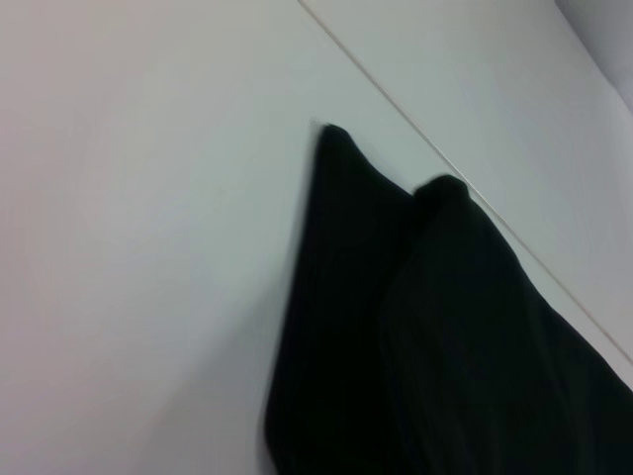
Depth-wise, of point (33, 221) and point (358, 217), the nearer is point (33, 221).
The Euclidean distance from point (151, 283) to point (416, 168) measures 194 millimetres.
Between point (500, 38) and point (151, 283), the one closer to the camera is point (151, 283).
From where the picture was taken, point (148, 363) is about 162 millimetres away.
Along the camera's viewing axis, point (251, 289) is 201 millimetres out.
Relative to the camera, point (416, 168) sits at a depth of 328 millimetres.
